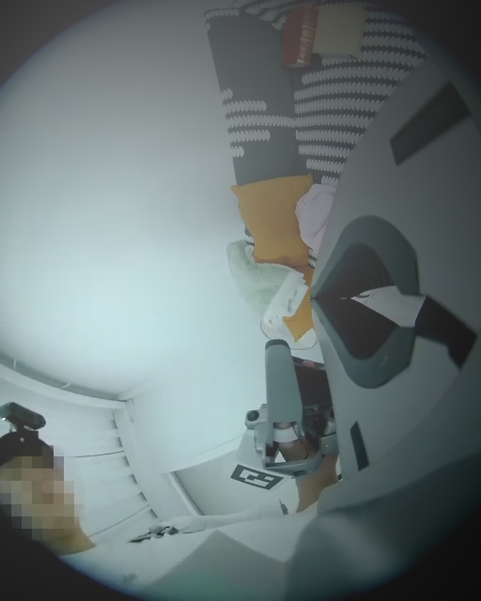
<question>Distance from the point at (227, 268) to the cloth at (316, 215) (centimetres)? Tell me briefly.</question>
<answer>Approximately 62.2 centimeters.</answer>
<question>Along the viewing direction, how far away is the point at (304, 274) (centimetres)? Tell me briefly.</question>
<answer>Somewhere near 78.9 centimeters.</answer>
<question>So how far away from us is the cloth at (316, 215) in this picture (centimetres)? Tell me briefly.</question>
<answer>Around 47.9 centimeters.</answer>
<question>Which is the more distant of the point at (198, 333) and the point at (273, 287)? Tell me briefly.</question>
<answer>the point at (198, 333)</answer>
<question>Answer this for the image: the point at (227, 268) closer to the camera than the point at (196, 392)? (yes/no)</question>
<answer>Yes</answer>
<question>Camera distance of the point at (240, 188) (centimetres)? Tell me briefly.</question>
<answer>Approximately 52.1 centimeters.</answer>
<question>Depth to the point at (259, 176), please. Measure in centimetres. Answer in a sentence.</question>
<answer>It's roughly 52.4 centimeters from the lens.</answer>
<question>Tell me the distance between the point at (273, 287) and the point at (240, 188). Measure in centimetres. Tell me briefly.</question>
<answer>About 47.1 centimeters apart.</answer>
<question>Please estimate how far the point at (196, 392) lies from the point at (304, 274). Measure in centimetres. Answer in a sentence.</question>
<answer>I'd say 154.8 centimeters.</answer>
